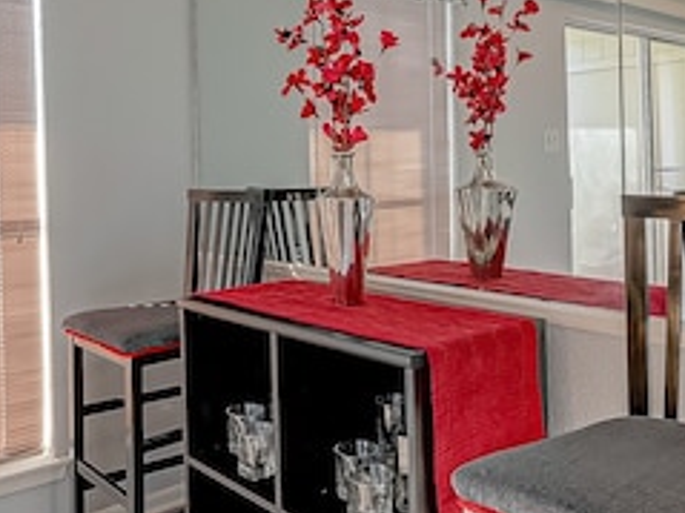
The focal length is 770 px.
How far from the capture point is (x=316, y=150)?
8.27 ft

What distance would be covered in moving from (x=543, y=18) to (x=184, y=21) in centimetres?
148

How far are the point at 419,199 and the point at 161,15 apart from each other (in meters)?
1.27

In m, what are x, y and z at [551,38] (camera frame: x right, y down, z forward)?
(0.47, -0.51, 1.73)

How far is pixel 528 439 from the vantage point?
1.55 metres

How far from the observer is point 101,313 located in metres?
2.33

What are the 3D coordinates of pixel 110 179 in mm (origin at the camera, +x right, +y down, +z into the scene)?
(-805, -277, 2597)

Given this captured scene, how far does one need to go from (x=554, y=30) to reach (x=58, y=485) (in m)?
2.06

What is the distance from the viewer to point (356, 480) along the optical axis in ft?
5.26

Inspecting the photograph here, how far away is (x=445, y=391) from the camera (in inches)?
54.5

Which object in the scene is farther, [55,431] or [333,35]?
[55,431]

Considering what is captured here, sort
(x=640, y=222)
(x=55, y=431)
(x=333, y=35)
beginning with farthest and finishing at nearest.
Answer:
(x=55, y=431) > (x=333, y=35) > (x=640, y=222)

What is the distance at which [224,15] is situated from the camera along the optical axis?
2649 millimetres

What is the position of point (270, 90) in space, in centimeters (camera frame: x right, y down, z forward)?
(-25, -57, 253)

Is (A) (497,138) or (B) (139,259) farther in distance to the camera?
(B) (139,259)

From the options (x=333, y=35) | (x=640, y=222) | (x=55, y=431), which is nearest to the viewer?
(x=640, y=222)

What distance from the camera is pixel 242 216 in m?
2.38

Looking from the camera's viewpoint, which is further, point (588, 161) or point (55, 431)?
point (55, 431)

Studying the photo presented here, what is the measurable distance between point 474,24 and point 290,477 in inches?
44.6

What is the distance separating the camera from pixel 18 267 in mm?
2433

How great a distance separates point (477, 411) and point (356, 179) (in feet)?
2.27

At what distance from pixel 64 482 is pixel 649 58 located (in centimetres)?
215

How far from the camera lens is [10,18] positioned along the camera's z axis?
2323 mm
